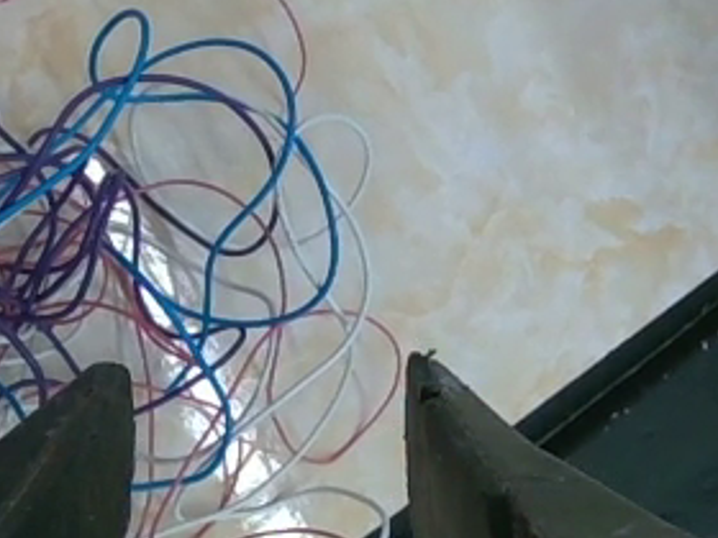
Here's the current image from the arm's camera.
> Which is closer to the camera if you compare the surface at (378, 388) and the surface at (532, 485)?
surface at (532, 485)
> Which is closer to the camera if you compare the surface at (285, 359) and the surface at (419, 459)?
surface at (419, 459)
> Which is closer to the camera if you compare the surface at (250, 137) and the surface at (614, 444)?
surface at (250, 137)
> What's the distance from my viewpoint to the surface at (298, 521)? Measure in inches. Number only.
12.1
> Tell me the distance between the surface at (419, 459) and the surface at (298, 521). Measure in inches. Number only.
7.2
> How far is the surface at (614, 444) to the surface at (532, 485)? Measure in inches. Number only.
11.5
